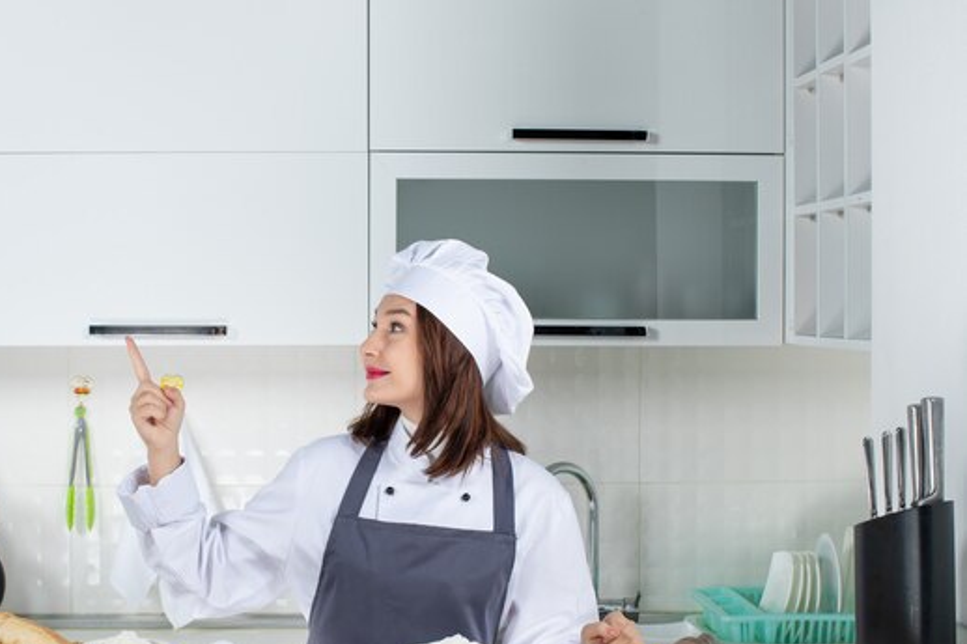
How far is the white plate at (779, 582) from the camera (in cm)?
283.8
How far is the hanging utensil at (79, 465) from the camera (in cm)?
306.6
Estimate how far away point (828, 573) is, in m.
2.828
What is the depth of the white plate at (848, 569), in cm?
284.6
